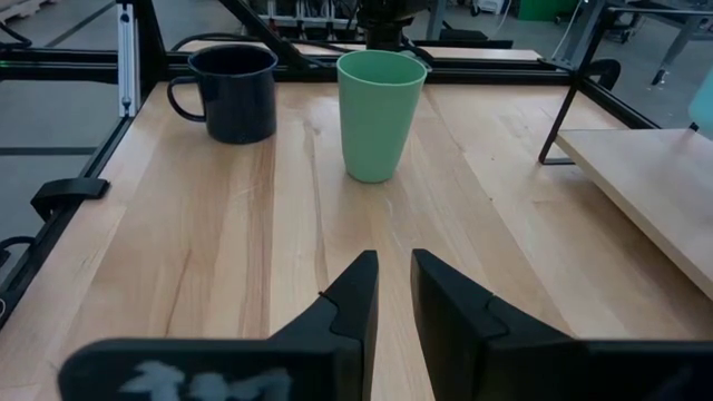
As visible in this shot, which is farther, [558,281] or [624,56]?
[624,56]

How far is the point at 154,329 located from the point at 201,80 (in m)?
0.263

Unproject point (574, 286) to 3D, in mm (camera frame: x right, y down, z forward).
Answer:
(191, 75, 314)

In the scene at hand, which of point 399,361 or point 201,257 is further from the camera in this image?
point 201,257

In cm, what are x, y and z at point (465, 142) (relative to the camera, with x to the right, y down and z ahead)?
(14.5, -8.0, 48.4)

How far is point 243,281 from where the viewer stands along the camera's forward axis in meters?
0.294

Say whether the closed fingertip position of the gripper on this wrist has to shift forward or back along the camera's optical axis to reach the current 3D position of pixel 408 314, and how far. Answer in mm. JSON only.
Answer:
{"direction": "forward", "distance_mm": 173}

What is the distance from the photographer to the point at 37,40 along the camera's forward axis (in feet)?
9.027

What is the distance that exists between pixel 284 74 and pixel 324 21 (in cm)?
165.2

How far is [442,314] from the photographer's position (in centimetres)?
7.5

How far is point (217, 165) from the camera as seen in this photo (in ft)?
1.334

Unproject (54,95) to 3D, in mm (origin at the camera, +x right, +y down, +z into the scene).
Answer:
(-1830, -640, 2143)

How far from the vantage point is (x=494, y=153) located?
46.8 cm

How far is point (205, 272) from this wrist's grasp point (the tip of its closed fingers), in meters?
0.237

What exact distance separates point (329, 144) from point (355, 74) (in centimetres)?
10.9

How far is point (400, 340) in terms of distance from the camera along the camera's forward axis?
0.266 meters

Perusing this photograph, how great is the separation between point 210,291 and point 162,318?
0.037m

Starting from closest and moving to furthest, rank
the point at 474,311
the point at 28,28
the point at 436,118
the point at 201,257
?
the point at 474,311 < the point at 201,257 < the point at 436,118 < the point at 28,28

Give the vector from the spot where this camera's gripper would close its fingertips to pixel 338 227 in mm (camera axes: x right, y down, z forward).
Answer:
(-29, 7, 238)

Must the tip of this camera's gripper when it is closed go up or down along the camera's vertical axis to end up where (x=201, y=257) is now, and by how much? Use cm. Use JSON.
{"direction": "down", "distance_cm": 3.0}

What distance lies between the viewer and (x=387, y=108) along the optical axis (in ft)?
1.074

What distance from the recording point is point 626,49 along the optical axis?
12.021 feet

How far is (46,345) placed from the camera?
0.244 metres

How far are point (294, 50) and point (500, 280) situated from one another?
17.60 inches

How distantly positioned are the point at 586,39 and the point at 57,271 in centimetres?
326.5

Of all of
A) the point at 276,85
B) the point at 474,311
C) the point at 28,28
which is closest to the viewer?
the point at 474,311
